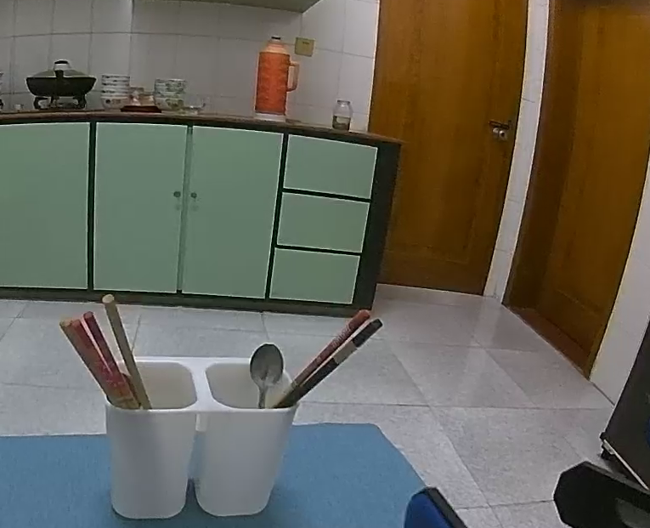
Question: Where in the image do you see a metal spoon, and how far from the camera (in metres)?
Answer: (267, 371), 0.44 meters

Question: Estimate depth: pixel (104, 107). Tell me briefly.
Answer: Looks like 1.96 meters.

Question: Locate the white two-compartment utensil holder and estimate the distance from the camera (metres).
Answer: (200, 447), 0.40 meters

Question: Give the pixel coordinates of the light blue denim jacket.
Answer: I'd need a view that shows the light blue denim jacket, and this one doesn't.

